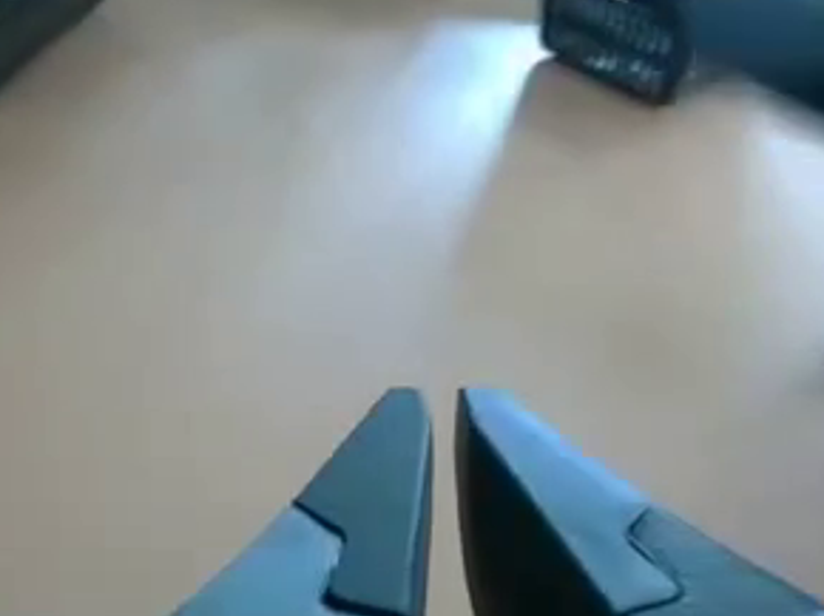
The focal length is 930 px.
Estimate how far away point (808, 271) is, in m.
0.401
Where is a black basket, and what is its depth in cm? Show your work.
Location: (615, 41)
Edge pixels: (543, 7), (686, 70)
Apparent size = √((686 - 543)² + (70 - 7)²) = 156 px
True size ≈ 9.1 cm
Distance from the camera = focal length · true size / apparent size = 930 · 9.1 / 156 = 54.2 cm
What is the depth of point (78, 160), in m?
0.362
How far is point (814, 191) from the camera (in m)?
0.470
